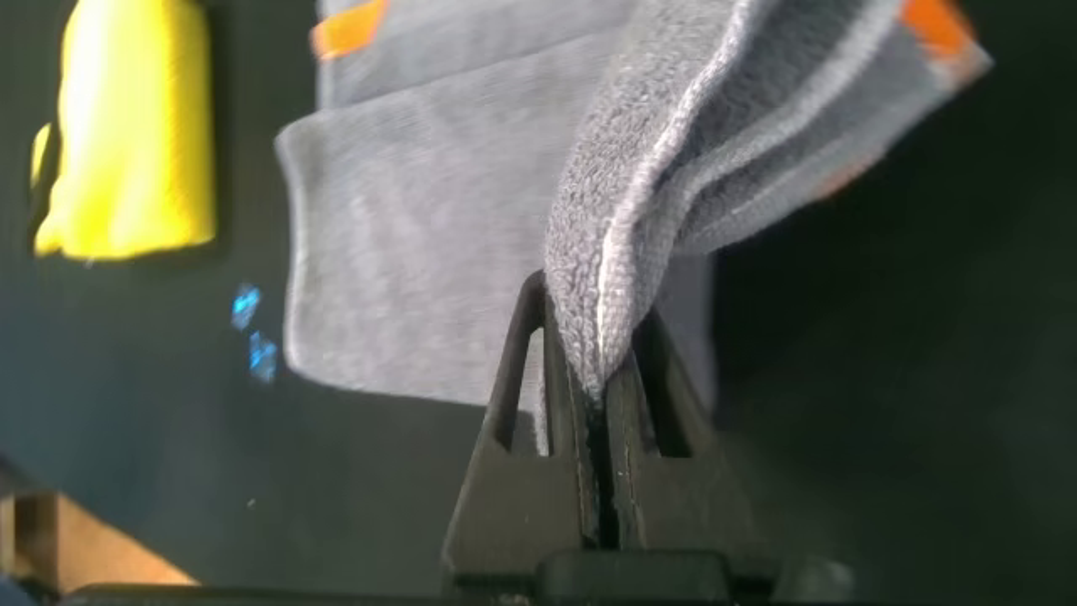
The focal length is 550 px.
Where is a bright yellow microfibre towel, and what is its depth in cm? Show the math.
Pixel: (132, 191)
Edge pixels: (59, 129), (211, 129)
Span in the image = 211 − 59 = 152 px
True span ≈ 9.8 cm
Depth = focal length × true span / span in the image = 550 × 9.8 / 152 = 35.5 cm
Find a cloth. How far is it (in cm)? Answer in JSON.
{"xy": [761, 93], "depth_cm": 11.8}
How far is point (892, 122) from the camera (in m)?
0.130
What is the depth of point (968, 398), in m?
0.173
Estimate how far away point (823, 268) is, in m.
0.190
